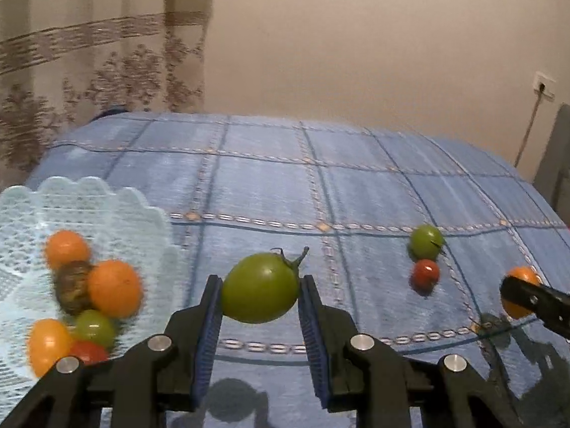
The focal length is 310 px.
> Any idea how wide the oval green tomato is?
1.1 in
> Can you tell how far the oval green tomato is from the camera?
4.1 in
